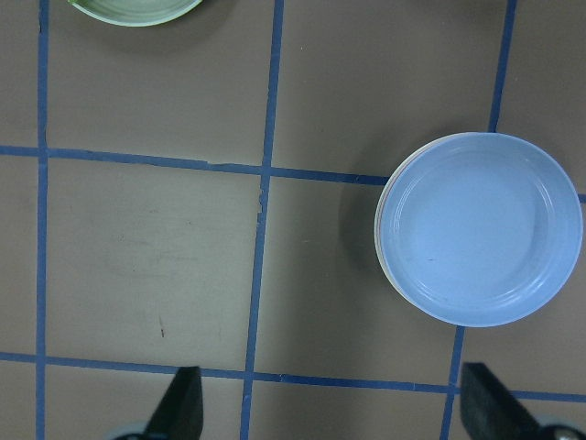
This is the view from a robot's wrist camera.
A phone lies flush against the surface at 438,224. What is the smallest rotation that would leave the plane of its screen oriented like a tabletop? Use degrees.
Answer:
3
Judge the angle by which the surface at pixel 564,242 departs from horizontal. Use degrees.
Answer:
35
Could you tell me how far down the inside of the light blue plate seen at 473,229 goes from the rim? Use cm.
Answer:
2.2
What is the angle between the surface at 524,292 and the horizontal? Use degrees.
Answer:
28
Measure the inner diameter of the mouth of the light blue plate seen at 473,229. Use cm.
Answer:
20.4
